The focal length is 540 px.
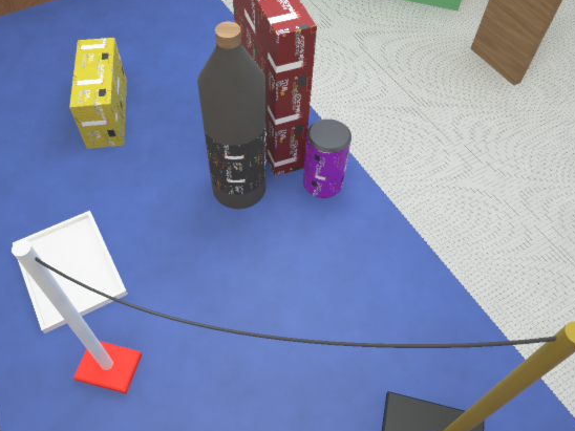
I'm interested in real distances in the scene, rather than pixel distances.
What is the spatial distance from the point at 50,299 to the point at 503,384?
41.5 cm

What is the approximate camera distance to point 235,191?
0.828 meters

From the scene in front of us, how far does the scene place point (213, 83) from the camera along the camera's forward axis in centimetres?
66.7

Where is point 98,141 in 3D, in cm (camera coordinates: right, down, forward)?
(-32.3, -12.7, 91.6)

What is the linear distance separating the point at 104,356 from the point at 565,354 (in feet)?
1.702

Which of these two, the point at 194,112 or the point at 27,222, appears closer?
the point at 27,222

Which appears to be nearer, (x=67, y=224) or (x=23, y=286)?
(x=23, y=286)

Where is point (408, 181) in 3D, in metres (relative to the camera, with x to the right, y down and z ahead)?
(0.378, -0.105, 1.709)

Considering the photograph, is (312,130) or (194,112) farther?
(194,112)

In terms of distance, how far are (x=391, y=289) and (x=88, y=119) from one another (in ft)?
1.797

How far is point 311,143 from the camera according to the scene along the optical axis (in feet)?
2.602

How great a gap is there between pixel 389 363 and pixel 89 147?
23.72 inches

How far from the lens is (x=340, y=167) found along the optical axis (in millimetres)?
825

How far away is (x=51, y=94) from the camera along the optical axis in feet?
3.274

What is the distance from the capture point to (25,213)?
85.2 centimetres

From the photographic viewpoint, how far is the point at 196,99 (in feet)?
3.288

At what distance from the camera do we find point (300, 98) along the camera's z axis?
775mm
